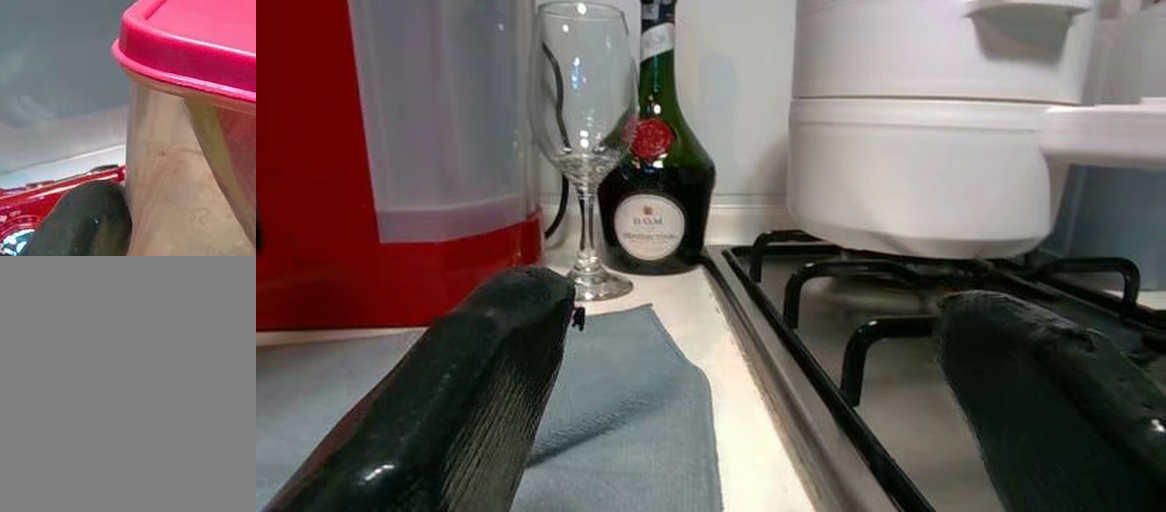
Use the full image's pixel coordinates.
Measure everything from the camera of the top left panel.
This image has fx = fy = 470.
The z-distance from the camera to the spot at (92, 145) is 0.602 metres.
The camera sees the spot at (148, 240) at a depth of 0.103 metres.
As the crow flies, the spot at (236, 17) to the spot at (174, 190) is 0.036 metres.
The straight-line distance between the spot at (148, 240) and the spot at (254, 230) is 0.024 metres.
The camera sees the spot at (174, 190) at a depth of 0.093 metres.
